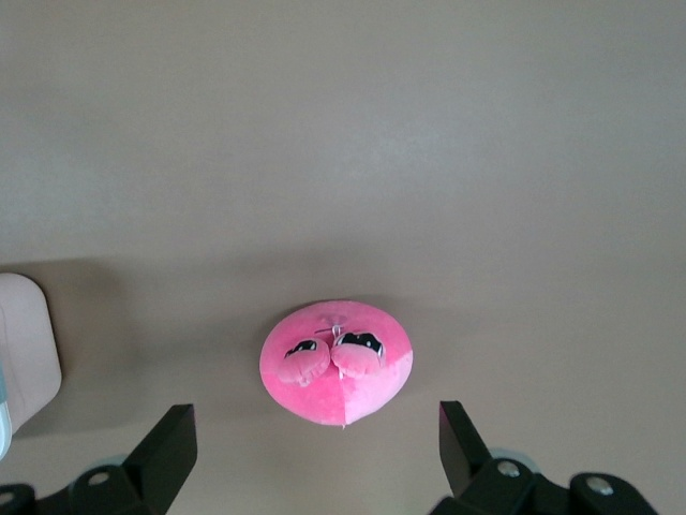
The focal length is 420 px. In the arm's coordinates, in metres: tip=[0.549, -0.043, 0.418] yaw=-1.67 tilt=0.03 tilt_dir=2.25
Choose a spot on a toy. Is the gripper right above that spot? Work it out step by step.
Toy: at (337, 358)
Going straight down, the gripper lands at: (340, 261)
Offset right in the picture ≈ -0.002 m
Offset up in the picture ≈ -0.076 m
Picture right, in the arm's axes = (cos(yaw), sin(yaw)) = (cos(-1.67), sin(-1.67)) = (-0.099, -0.995)
Picture up, in the arm's axes = (-sin(yaw), cos(yaw)) = (0.995, -0.099)
Move = offset right * picture right + offset up * picture up = -0.002 * (-0.099, -0.995) + (-0.076) * (0.995, -0.099) = (-0.075, 0.010) m
Target = tip + move = (0.549, -0.043) + (-0.075, 0.010) = (0.474, -0.033) m
Length of the move = sqrt((-0.075)^2 + 0.010^2) = 0.076 m
Lined up (within 0.02 m)? 0.076 >= 0.02, so no
